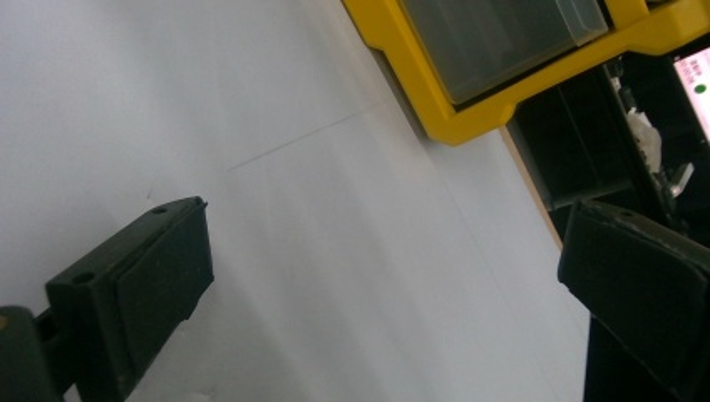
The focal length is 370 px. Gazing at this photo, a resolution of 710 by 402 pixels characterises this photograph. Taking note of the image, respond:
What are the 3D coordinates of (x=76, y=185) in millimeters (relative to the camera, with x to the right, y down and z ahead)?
(-72, -4, 94)

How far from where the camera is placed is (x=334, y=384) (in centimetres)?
13.2

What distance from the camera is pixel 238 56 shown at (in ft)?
0.48

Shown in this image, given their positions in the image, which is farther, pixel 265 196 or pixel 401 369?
pixel 401 369

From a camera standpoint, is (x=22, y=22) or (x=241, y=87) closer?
(x=22, y=22)

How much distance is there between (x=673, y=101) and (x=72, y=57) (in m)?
2.08

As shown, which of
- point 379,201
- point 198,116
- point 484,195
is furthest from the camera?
point 484,195

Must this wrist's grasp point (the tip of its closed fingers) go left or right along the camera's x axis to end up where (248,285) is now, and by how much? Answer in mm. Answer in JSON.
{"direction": "left", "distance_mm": 44}

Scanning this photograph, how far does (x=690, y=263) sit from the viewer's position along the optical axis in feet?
0.21

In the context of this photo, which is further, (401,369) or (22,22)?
(401,369)

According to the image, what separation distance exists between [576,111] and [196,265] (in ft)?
5.40

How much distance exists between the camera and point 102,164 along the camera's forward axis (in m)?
0.10

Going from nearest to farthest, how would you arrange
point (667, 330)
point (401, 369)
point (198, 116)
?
point (667, 330), point (198, 116), point (401, 369)

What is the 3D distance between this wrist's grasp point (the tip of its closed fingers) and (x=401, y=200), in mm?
86

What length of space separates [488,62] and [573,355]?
268 millimetres

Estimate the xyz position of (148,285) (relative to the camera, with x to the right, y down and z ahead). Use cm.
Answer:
(-3.5, 1.4, 6.1)

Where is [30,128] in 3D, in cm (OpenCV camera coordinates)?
(-8.1, -1.8, 9.1)

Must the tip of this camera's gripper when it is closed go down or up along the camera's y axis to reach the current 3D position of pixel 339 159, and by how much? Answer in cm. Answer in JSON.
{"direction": "up", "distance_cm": 2.6}

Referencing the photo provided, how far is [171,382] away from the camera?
0.315ft

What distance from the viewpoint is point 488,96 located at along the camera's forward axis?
7.75 inches

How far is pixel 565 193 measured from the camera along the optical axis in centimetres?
151.1

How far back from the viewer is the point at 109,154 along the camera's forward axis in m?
0.10

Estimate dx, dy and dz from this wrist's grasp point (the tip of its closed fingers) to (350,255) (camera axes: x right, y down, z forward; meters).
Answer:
(-0.010, 0.017, 0.045)

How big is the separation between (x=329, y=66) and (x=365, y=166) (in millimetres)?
55

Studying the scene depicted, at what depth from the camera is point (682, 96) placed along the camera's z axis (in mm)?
1531

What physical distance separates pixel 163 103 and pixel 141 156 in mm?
21
